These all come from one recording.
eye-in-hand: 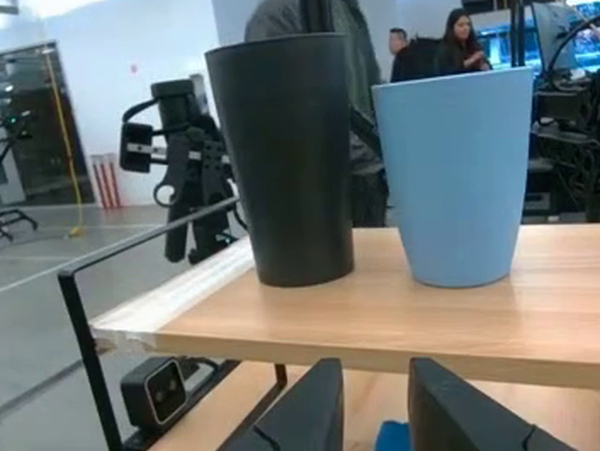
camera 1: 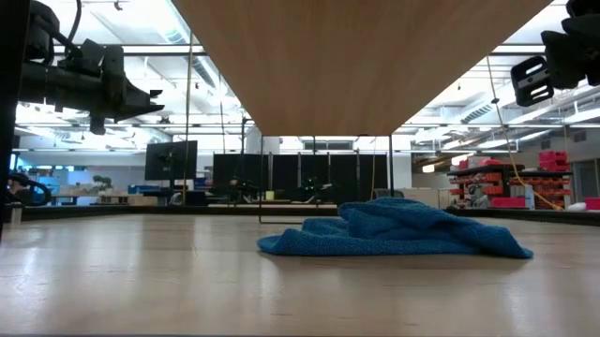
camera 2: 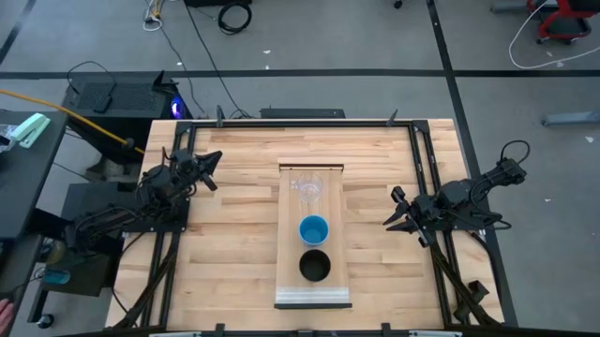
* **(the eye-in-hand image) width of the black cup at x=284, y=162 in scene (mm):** 63
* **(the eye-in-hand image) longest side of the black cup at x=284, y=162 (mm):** 127
